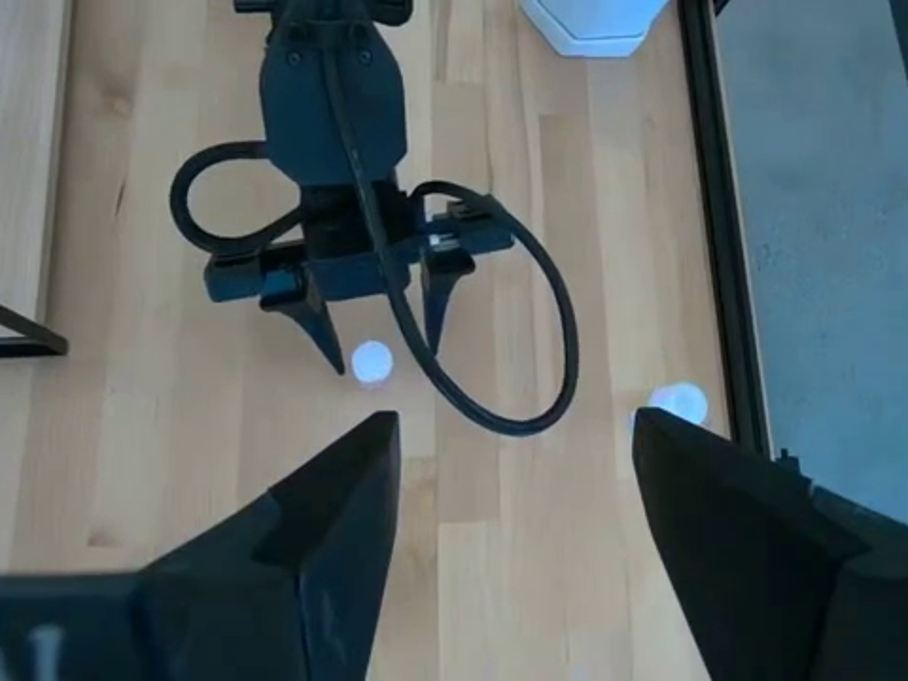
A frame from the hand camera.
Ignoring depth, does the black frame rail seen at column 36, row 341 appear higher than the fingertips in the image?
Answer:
Yes.
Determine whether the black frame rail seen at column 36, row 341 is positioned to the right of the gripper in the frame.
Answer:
no
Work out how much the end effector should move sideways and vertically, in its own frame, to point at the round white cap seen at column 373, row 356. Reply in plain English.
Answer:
The alignment correction needed for the round white cap seen at column 373, row 356 in the end effector's frame is 6.9 centimetres left and 9.9 centimetres down.
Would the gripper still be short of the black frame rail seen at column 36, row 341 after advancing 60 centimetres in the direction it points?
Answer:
no
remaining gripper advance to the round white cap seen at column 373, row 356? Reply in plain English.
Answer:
Around 28.0 centimetres forward.
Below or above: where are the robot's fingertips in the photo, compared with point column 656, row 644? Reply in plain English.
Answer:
In the photo, the robot's fingertips are above point column 656, row 644.
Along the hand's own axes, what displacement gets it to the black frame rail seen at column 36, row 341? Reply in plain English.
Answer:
Measured from the fingertips in the gripper frame, the black frame rail seen at column 36, row 341 lies 28.9 centimetres left, 8.6 centimetres down and 27.3 centimetres forward.
